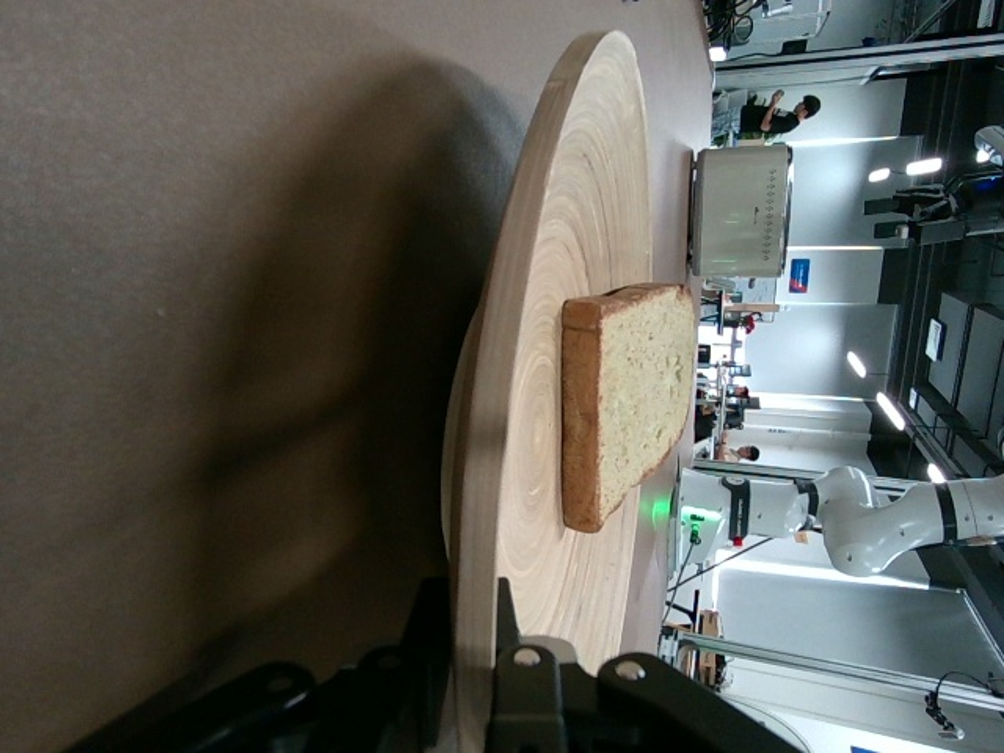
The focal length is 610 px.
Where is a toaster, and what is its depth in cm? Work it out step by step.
Pixel: (741, 210)
Edge pixels: (741, 146), (741, 276)
Apparent span = 276 − 146 = 130 px
Physical span ≈ 23.9 cm
Depth = focal length × physical span / apparent span = 610 × 23.9 / 130 = 112.1 cm
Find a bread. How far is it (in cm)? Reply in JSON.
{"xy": [628, 399], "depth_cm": 28.8}
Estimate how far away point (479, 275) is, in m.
0.230
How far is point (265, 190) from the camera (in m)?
0.123
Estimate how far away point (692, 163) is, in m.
1.184
